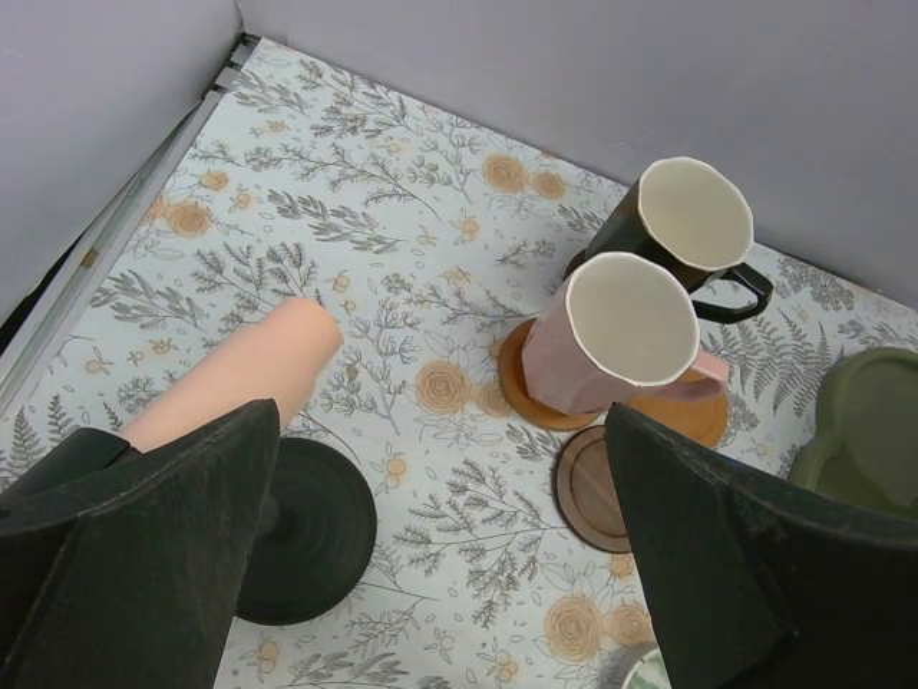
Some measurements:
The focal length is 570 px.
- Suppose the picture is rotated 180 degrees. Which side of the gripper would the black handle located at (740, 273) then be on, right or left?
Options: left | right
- left
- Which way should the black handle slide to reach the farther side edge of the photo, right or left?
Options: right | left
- left
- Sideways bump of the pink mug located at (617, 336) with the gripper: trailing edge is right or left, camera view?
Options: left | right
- left
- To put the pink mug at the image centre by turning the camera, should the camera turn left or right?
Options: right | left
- right
